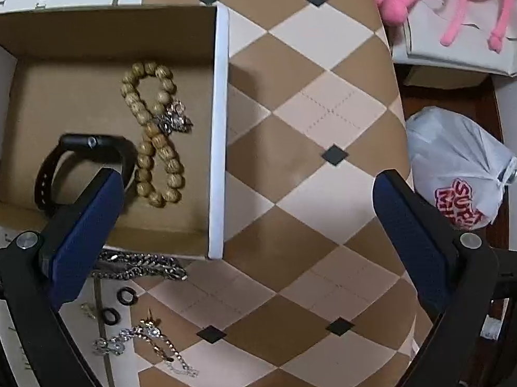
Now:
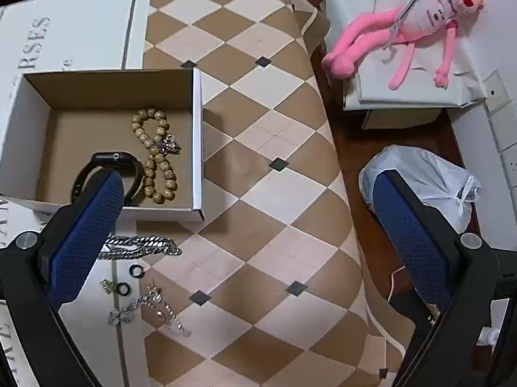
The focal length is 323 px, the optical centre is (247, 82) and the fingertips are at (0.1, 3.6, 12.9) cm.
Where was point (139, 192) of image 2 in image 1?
[128, 190]
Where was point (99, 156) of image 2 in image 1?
[69, 140]
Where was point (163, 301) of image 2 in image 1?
[162, 336]
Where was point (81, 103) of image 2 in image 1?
[57, 53]
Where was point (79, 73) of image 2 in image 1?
[51, 12]
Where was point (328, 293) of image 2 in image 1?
[377, 333]
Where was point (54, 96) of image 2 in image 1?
[20, 43]
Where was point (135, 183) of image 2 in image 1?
[123, 177]
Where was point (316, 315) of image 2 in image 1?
[359, 358]
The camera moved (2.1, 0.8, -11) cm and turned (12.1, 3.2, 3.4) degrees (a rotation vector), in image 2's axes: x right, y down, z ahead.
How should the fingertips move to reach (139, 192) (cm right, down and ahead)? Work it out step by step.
Match in image 1: (128, 190)
Lens distortion: significant, but it mostly cancels in the depth
With the camera's turn undone = (128, 190) rotated by (-12.1, -3.2, -3.4) degrees = (103, 285)
Shift in y = 285 − 192 = 93 px
Pixels from centre = 285 − 82 = 203 px
Depth = (focal length × move down − pixels from centre × move ahead) / shift = (323 × 0.8 − 203 × (-11)) / 93 = (258.4 − (-2233)) / 93 = 2491.4 / 93 = 26.8 cm
Right of the camera ≈ -9.7 cm
Down from the camera ≈ 9.9 cm
From the fingertips = (right, down, depth) − fingertips = (-9.7, 9.9, 26.8) − (0.1, 3.6, 12.9) = (-9.8, 6.3, 13.9) cm
Is that point where the fingertips would close? no
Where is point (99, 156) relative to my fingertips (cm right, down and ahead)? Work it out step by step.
Match in image 1: (69, 140)
Lens distortion: significant, but it mostly cancels in the depth
With the camera's turn undone = (69, 140) rotated by (-12.1, -3.2, -3.4) degrees = (38, 230)
Shift in y = 230 − 156 = 74 px
Pixels from centre = 230 − 82 = 148 px
Depth = (focal length × move down − pixels from centre × move ahead) / shift = (323 × 0.8 − 148 × (-11)) / 74 = (258.4 − (-1628)) / 74 = 1886.4 / 74 = 25.5 cm
Right of the camera ≈ -12.8 cm
Down from the camera ≈ 6.5 cm
From the fingertips = (right, down, depth) − fingertips = (-12.8, 6.5, 25.5) − (0.1, 3.6, 12.9) = (-12.9, 2.9, 12.6) cm
Is that point where the fingertips would close? no
